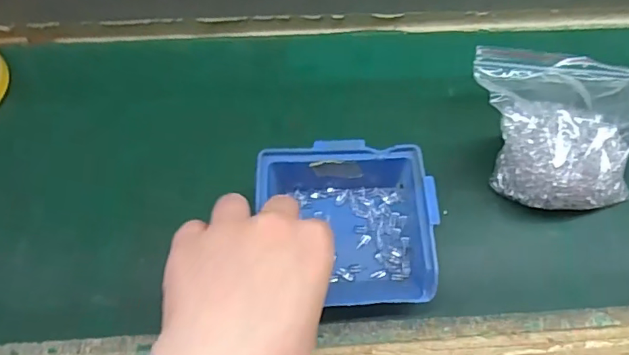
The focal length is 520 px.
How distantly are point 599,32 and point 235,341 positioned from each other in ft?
1.266

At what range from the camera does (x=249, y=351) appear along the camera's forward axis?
19.8 centimetres

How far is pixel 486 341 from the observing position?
30.3 centimetres

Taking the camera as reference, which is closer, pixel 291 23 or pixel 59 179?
pixel 59 179

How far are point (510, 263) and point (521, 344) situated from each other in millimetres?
55

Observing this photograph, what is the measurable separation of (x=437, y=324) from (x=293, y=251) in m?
0.129

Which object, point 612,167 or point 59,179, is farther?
point 59,179

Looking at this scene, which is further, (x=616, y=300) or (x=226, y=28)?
(x=226, y=28)

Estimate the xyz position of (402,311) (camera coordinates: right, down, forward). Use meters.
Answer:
(0.055, 0.084, 0.315)

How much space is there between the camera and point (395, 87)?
1.297ft

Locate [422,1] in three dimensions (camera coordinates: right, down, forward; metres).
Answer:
(0.082, -0.132, 0.395)

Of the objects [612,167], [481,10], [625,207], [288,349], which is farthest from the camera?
[481,10]

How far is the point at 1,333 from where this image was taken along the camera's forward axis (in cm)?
32.2

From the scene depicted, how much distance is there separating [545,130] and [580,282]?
0.338ft

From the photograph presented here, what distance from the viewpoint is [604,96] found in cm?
33.3

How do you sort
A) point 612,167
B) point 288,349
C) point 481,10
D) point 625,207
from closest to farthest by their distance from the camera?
point 288,349 → point 612,167 → point 625,207 → point 481,10

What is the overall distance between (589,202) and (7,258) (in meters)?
0.376

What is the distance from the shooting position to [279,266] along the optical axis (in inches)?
8.80

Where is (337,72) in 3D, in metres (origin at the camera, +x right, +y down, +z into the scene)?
(0.019, -0.079, 0.402)

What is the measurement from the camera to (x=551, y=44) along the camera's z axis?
0.419 metres

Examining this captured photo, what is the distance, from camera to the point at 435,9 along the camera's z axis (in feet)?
1.319

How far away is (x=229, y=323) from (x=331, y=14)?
28.0 cm

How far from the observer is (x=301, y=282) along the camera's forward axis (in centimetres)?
22.4
